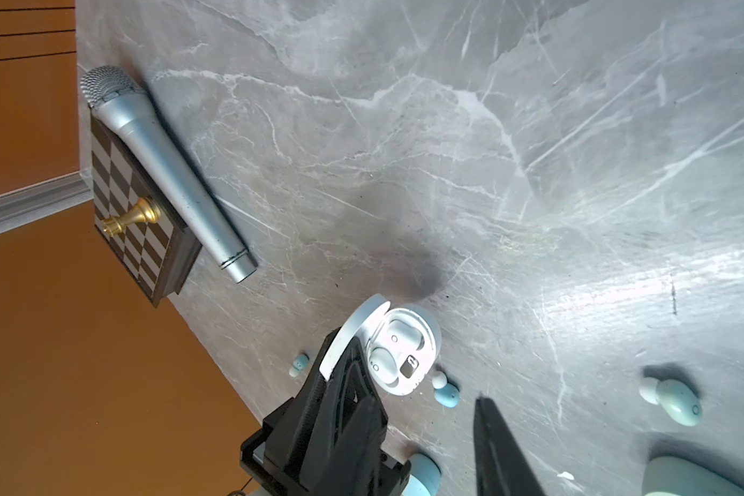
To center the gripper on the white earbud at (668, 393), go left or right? Confirmed: right.
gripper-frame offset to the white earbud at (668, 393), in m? Shift 0.124 m right, 0.071 m down and 0.060 m forward.
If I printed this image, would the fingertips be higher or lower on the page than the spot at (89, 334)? The fingertips are lower in the image.
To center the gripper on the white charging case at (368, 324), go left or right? Confirmed: left.
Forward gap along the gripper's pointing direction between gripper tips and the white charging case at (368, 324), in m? 0.098 m forward.
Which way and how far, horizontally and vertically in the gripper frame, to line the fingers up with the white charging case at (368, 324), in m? Move 0.031 m left and 0.062 m down.
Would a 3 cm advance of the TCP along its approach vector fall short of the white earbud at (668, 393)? yes
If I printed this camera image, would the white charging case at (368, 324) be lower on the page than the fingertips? No.
